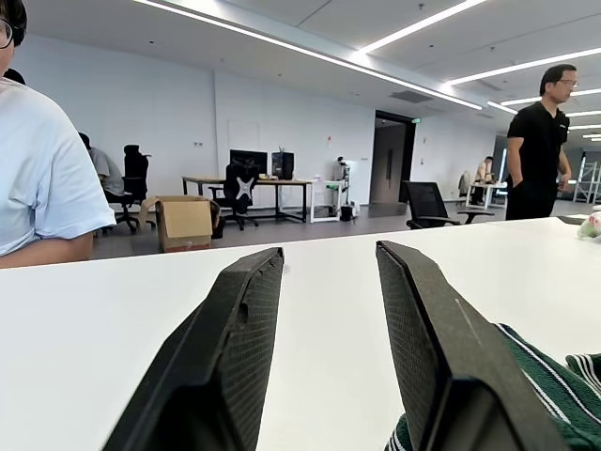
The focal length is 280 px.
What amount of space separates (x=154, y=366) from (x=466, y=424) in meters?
0.06

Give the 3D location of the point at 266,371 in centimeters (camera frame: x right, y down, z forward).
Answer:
(-1.3, 3.6, 7.9)

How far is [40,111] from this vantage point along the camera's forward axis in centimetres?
60.7

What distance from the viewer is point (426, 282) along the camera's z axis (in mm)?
67

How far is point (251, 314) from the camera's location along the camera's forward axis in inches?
2.72

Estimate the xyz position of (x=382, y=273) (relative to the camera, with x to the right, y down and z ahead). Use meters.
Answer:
(0.022, 0.011, 0.092)

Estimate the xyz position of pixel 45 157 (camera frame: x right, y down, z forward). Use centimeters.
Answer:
(-56.8, -17.8, 59.9)

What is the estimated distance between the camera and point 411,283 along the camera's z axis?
0.07m

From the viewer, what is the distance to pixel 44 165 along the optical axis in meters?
0.60

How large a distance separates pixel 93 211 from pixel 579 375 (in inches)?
34.20

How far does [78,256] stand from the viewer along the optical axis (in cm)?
67.1

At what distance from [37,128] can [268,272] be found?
0.80 meters

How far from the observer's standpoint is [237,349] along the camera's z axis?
0.06 metres

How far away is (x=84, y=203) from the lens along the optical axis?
2.153 feet

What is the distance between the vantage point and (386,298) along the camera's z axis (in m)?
0.09

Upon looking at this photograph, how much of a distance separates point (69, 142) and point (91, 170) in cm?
7.0

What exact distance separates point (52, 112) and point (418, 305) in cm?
88.3

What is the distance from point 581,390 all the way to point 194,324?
25.7cm
